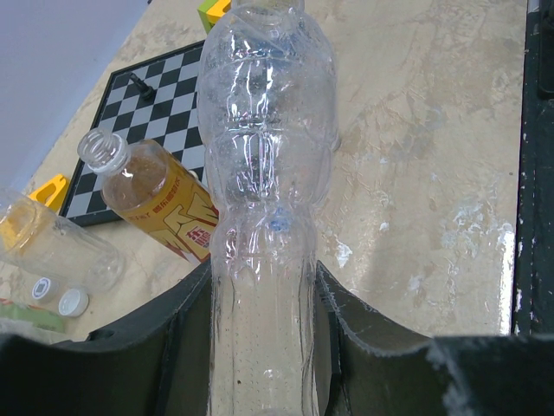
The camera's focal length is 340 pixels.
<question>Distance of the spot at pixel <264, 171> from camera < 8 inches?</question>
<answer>yes</answer>
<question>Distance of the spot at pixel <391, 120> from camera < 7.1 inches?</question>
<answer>no</answer>
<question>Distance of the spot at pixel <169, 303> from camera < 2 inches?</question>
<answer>no</answer>
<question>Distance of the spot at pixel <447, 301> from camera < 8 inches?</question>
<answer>no</answer>
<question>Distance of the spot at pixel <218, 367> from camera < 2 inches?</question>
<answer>no</answer>
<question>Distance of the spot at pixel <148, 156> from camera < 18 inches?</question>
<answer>yes</answer>
